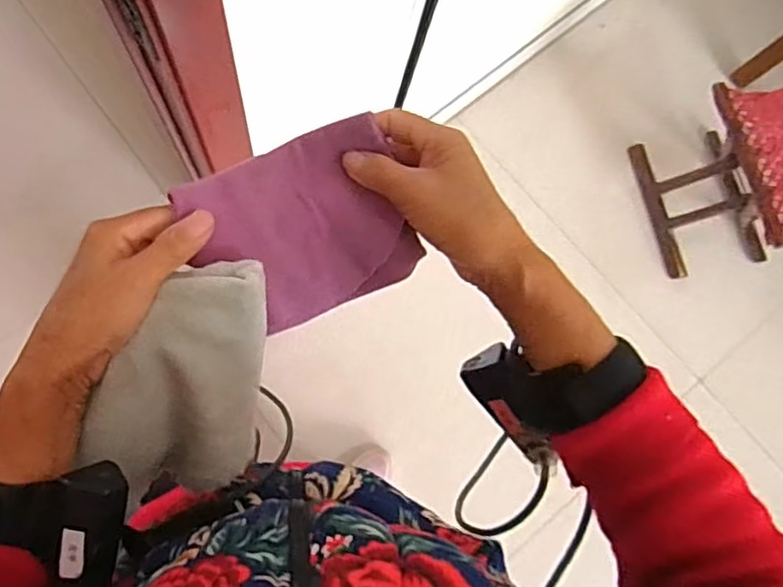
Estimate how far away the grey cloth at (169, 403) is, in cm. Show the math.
Edge pixels: (187, 266), (187, 489)
Real size ≈ 13.9 cm
Apparent size = 489 − 266 = 223 px
Focal length ≈ 630 px
Depth = focal length × real size / apparent size = 630 × 13.9 / 223 = 39.3 cm
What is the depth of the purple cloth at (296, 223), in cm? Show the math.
Edge pixels: (175, 215), (379, 128)
Real size ≈ 14.2 cm
Apparent size = √((379 − 175)² + (215 − 128)²) = 222 px
Depth = focal length × real size / apparent size = 630 × 14.2 / 222 = 40.3 cm
